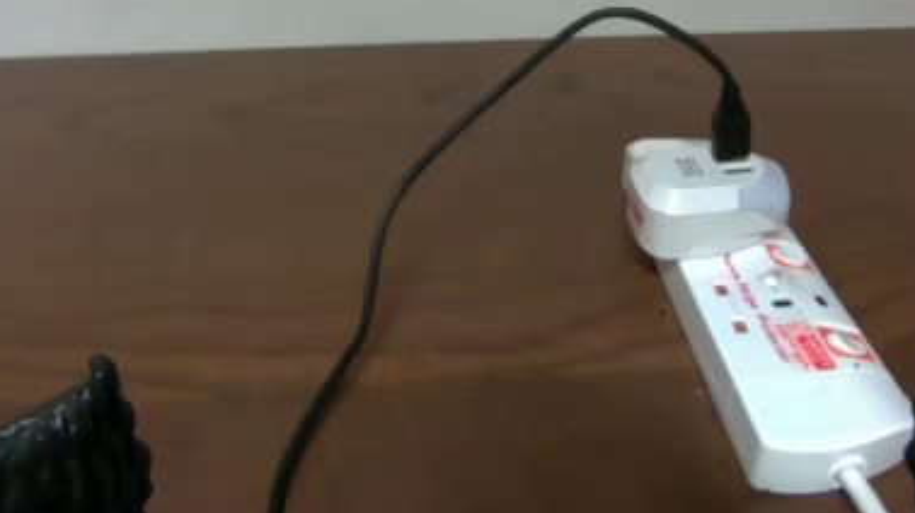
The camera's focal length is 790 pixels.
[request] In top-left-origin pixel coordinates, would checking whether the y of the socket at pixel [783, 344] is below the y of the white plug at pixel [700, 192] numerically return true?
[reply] no
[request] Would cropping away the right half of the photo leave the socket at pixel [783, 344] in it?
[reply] no
